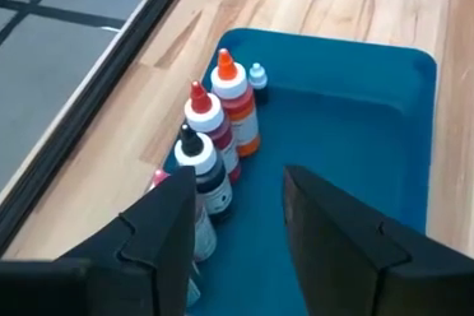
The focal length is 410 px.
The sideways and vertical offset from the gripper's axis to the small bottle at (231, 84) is 1.0 cm to the right and 3.2 cm down.
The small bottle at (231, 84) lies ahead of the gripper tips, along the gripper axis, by 20.7 cm.
